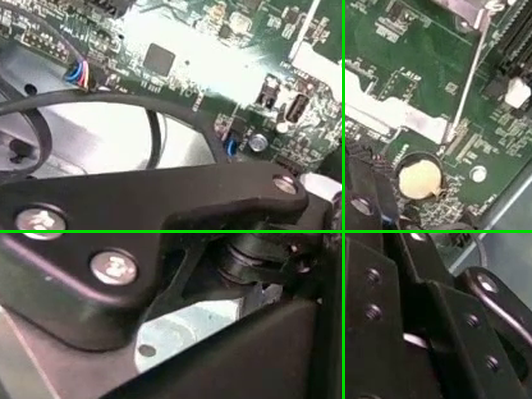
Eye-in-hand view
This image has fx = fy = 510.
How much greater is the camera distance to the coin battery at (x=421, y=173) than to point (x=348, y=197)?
approx. 9.6 cm

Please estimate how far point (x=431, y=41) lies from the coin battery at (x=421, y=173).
approx. 5.7 cm

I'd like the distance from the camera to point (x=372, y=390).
approx. 6.5 cm

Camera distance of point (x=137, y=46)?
approx. 21.1 cm

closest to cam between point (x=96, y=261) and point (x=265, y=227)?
point (x=96, y=261)

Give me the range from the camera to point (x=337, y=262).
approx. 9.1 cm

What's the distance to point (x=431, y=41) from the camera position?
approx. 19.7 cm

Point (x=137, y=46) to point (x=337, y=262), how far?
approx. 15.5 cm

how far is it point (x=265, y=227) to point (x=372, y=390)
approx. 4.9 cm

